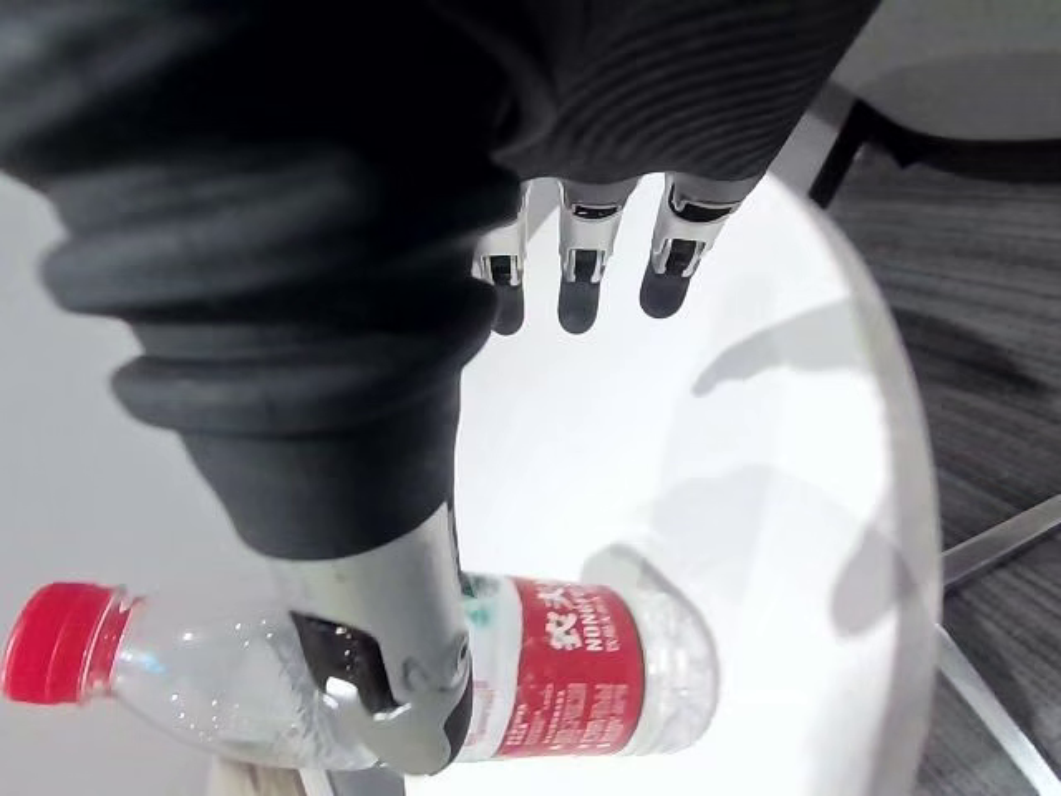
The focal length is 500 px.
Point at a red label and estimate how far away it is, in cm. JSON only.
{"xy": [581, 680], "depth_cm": 16.1}
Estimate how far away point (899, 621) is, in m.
0.11
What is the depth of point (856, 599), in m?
0.12
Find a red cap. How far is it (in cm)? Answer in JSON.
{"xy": [63, 639], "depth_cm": 13.1}
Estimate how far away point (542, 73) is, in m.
0.05
